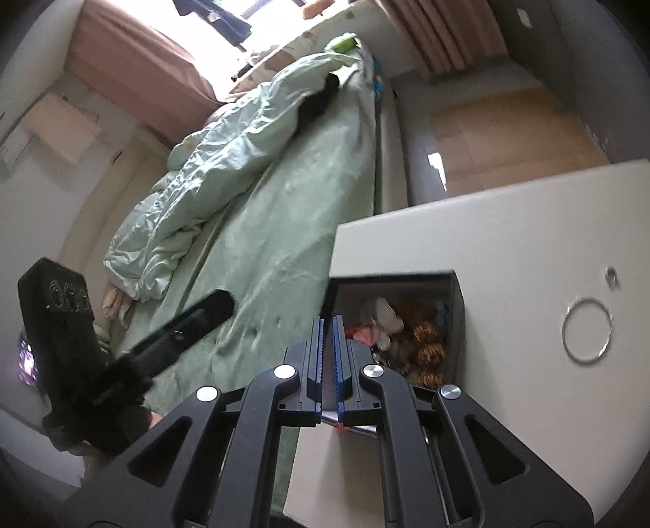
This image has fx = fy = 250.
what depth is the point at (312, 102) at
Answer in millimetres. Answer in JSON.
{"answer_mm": 576}
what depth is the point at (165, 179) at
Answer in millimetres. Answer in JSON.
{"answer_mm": 1153}
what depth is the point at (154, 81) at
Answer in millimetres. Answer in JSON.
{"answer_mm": 1148}
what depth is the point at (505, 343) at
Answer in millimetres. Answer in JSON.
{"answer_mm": 150}
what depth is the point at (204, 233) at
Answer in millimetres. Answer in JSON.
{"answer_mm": 681}
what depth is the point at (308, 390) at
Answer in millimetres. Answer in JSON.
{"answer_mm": 74}
